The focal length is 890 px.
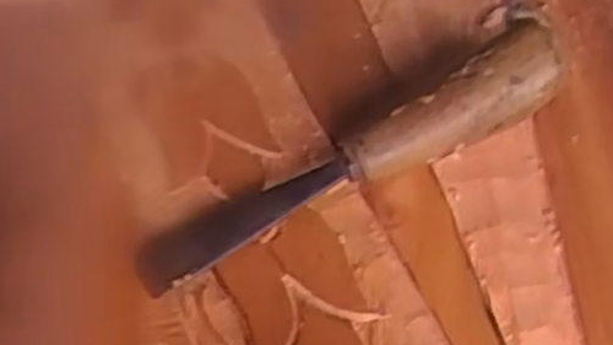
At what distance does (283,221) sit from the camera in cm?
37.6

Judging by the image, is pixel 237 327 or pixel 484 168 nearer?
pixel 237 327

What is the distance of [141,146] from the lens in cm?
39.5

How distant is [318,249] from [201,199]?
0.182ft

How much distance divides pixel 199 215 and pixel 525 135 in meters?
0.152

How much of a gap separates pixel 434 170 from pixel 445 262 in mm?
45

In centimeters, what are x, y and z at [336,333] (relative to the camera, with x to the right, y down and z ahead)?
(1.2, 6.3, 35.3)

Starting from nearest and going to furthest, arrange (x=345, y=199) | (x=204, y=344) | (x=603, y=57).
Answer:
(x=204, y=344), (x=345, y=199), (x=603, y=57)

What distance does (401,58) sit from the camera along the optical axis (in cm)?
43.1

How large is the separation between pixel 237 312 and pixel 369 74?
13.5 cm

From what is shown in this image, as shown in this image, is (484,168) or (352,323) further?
(484,168)

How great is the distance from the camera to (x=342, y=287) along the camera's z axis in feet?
1.195

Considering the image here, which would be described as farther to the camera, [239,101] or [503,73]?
[239,101]

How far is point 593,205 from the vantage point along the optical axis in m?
0.384

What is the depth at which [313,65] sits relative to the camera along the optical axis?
428 mm

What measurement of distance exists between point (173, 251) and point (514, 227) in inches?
5.70

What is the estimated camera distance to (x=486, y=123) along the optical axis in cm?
37.9

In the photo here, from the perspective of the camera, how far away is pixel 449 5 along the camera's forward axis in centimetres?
45.3

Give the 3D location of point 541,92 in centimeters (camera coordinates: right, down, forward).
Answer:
(10.1, -3.4, 37.9)

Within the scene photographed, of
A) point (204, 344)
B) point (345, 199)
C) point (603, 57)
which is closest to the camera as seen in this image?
point (204, 344)

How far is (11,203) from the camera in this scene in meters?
0.236

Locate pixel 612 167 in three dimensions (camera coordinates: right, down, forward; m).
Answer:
(0.136, -0.002, 0.392)

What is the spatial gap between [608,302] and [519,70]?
10.3cm
